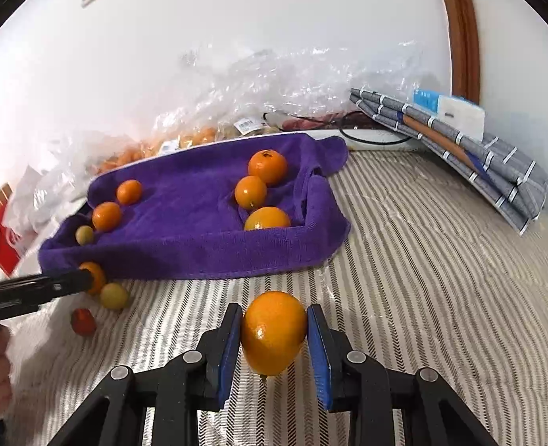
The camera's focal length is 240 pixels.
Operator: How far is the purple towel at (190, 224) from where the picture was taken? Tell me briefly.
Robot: Maybe 23.8 cm.
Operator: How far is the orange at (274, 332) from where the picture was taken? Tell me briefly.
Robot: Maybe 9.4 cm.
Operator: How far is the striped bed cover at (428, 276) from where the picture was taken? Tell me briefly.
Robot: Maybe 15.1 cm.
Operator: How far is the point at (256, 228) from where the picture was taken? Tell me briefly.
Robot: Maybe 17.4 cm.
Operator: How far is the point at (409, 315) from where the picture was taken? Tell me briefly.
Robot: Maybe 13.1 cm.
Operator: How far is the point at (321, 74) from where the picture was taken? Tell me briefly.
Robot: Maybe 38.1 cm.
